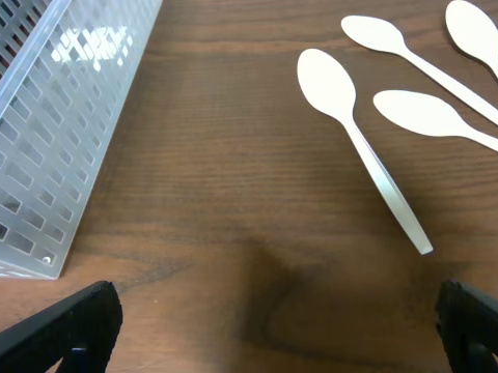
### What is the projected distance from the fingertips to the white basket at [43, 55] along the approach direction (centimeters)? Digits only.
11.6

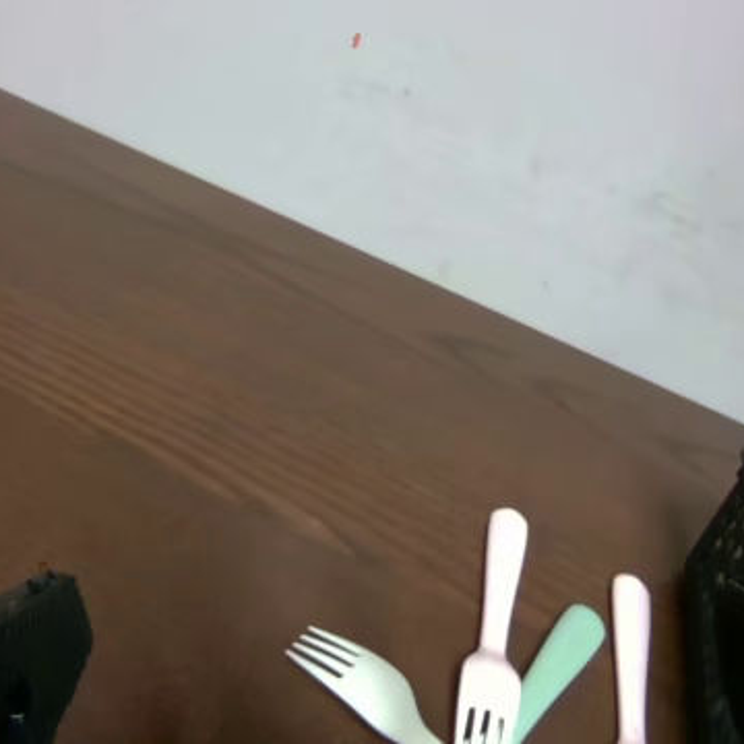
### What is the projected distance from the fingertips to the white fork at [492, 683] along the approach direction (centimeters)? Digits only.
13.8

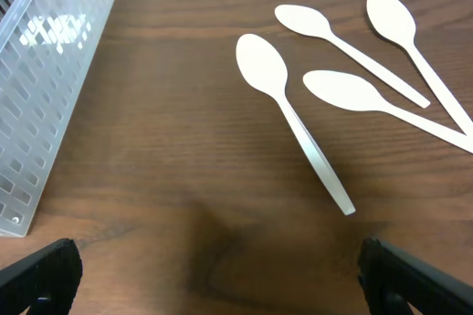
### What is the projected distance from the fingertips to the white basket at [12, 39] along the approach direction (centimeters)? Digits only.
11.6

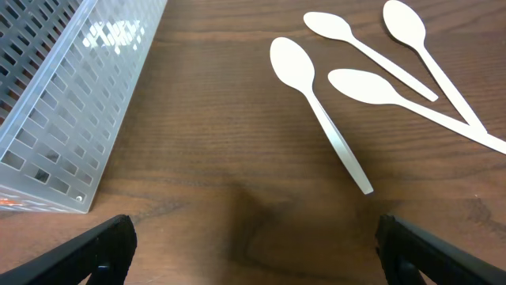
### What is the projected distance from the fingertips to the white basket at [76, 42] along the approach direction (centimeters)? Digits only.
11.6

